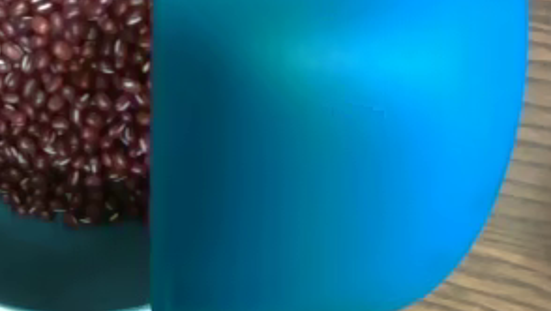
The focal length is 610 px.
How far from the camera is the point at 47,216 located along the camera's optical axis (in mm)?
216

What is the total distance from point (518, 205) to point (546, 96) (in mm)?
53

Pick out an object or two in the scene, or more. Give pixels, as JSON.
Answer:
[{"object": "blue scoop", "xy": [334, 103]}]

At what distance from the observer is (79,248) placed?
0.694 feet

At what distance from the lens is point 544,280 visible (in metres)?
0.33

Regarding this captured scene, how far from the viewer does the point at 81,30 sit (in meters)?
0.21

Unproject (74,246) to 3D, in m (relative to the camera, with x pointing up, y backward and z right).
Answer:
(-0.033, -0.212, -0.073)

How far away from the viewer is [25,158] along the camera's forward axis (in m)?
0.21

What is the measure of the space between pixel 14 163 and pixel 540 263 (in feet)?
0.84

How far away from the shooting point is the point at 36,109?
0.21 metres

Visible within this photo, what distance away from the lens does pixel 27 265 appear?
19.3 cm

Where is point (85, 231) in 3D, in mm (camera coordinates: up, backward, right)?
(-28, -220, -71)

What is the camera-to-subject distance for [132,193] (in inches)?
8.84
